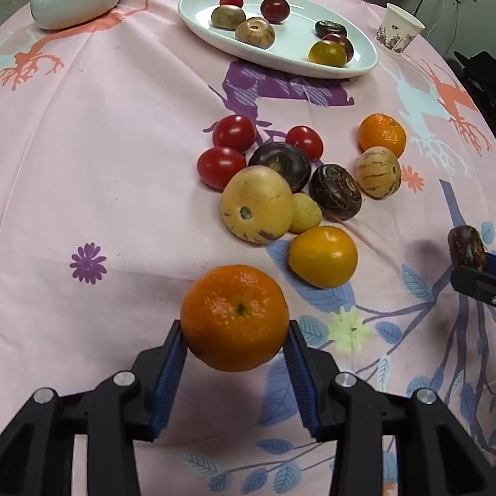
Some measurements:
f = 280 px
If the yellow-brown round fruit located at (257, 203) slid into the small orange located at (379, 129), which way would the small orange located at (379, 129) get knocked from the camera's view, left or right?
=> right
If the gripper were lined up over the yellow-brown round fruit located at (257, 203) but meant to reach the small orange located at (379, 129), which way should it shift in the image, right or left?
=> right
